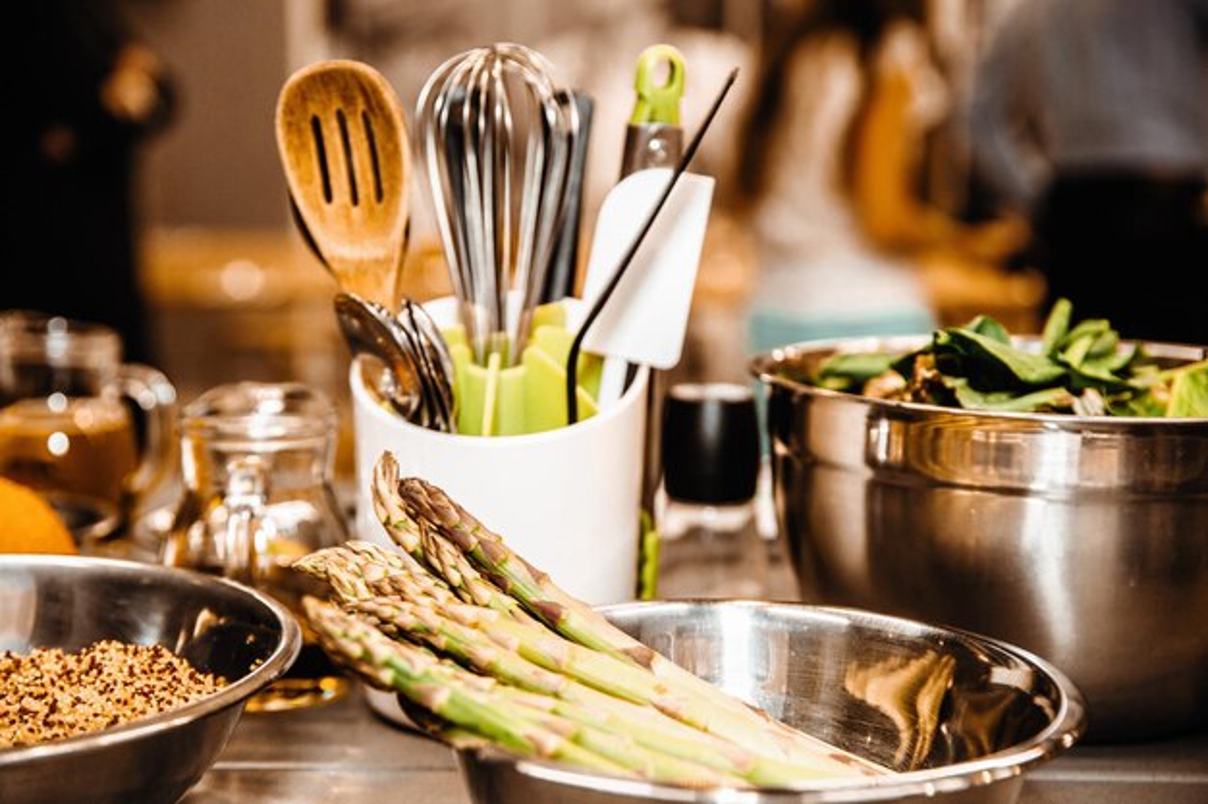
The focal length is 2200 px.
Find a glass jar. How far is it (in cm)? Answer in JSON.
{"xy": [261, 509], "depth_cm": 99.4}
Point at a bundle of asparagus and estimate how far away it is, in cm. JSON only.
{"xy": [533, 656], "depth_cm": 78.6}
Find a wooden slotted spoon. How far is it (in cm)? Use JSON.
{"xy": [348, 172], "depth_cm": 95.5}
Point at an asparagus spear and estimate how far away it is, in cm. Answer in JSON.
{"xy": [562, 662], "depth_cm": 78.6}
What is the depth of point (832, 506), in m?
0.96
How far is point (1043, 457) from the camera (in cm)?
89.4
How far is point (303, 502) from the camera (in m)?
1.00
